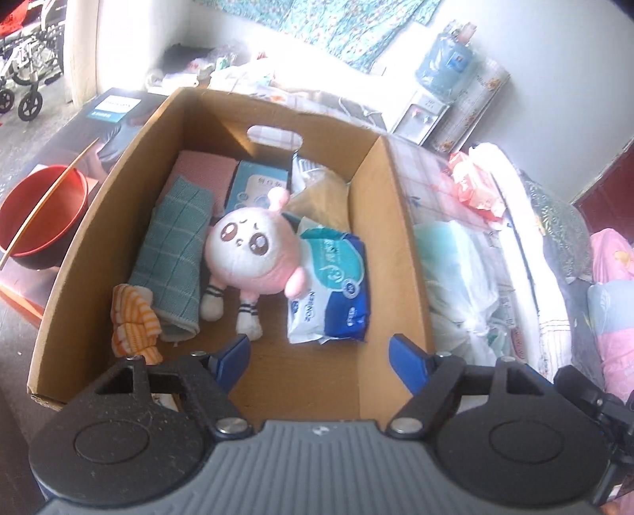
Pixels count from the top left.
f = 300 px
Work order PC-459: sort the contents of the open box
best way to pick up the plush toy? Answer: gentle grip around its round body
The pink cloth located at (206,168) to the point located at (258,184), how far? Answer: 7.2 centimetres
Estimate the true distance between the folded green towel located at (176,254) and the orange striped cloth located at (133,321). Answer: 8.2 centimetres
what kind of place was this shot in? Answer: a cluttered indoor room
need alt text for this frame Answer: A black two-fingered gripper faces an open cardboard box holding soft goods and packets.
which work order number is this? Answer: PC-459
